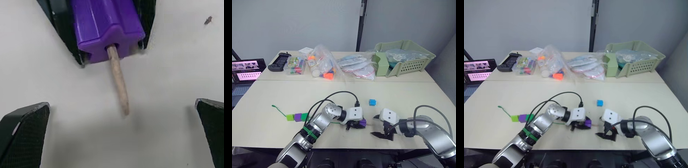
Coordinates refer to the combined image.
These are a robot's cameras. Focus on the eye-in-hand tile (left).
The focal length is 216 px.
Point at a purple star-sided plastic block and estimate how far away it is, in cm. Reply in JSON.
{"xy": [104, 20], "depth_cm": 9.6}
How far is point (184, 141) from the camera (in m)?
0.108
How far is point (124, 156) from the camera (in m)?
0.106
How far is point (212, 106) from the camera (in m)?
0.087
